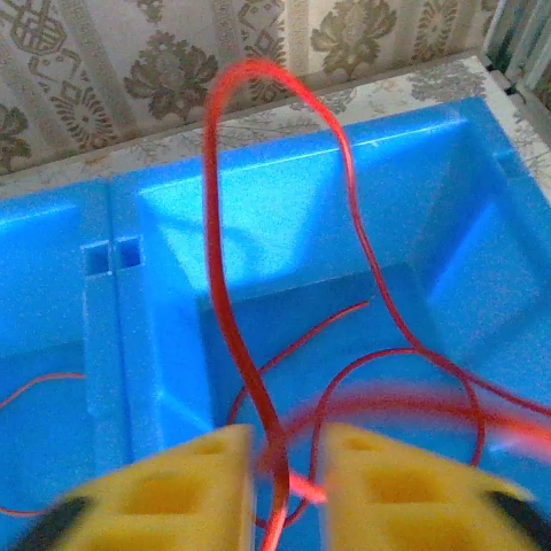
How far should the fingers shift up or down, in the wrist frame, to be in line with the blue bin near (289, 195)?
up 0.02 metres
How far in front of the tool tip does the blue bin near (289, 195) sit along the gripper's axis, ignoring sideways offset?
approx. 0.11 metres
